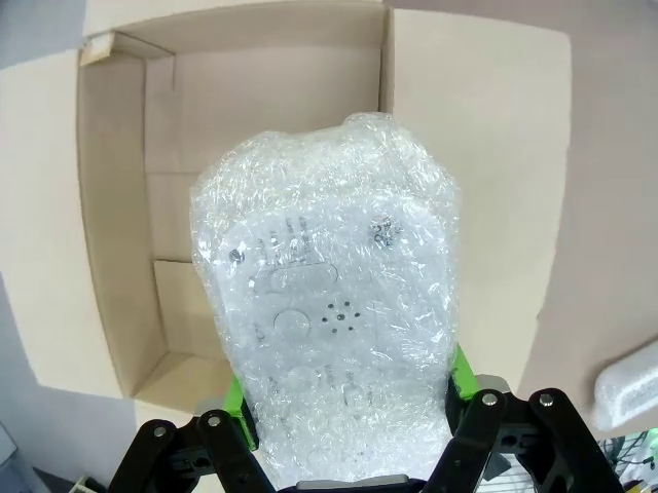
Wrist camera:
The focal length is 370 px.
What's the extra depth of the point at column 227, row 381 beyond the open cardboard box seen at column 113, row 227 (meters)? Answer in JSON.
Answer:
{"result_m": 0.081}
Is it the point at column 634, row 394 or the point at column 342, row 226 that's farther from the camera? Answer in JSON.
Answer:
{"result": "point at column 634, row 394"}
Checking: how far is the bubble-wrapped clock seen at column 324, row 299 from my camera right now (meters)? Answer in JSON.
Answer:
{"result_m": 0.105}
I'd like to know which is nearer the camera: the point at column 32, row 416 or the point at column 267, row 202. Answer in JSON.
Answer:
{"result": "point at column 267, row 202"}
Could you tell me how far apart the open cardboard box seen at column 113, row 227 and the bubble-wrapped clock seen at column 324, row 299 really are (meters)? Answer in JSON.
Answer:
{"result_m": 0.300}
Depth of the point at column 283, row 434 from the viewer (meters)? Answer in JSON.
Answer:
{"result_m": 0.120}
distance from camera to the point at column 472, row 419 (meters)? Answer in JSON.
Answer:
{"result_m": 0.089}
